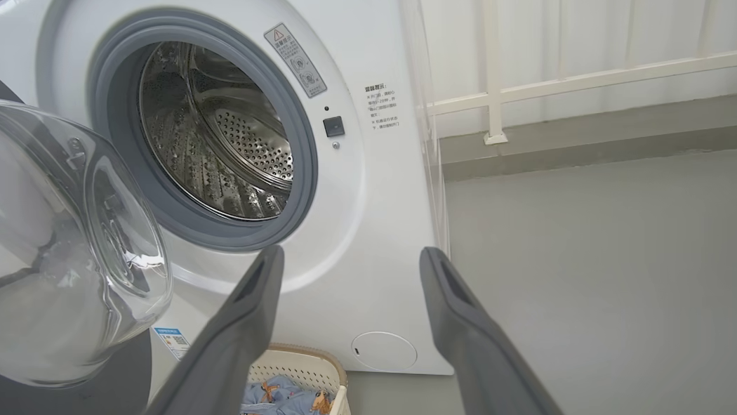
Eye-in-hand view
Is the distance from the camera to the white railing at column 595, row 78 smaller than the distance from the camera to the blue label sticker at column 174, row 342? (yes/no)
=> No.
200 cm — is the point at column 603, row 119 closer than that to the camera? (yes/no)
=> Yes.
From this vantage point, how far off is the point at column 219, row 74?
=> In camera coordinates, the point at column 219, row 74 has a depth of 66.6 cm.
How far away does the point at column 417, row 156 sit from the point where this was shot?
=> The range from the camera to the point at column 417, row 156 is 36.9 cm.
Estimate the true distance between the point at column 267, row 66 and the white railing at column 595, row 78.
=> The actual distance between the point at column 267, row 66 and the white railing at column 595, row 78 is close to 99.4 cm.
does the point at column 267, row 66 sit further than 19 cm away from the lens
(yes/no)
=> Yes.
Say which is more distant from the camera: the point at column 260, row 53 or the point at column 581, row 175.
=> Measured from the camera, the farther of the point at column 260, row 53 and the point at column 581, row 175 is the point at column 581, row 175.
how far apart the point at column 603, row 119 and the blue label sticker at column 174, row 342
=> A straight line from the point at column 603, row 119 to the blue label sticker at column 174, row 342 would be 132.9 cm long.
